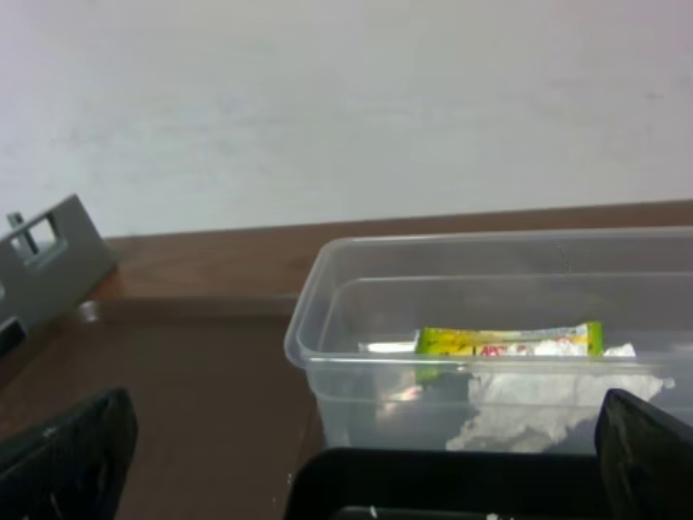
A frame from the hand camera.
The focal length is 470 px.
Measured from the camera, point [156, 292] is 20.4 in away.
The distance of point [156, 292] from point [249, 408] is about 9.0 in.
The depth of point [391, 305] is 14.2 in.
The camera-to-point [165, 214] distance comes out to 25.3 in.
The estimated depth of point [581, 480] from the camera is 9.3 in.
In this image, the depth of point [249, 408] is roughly 13.8 in.
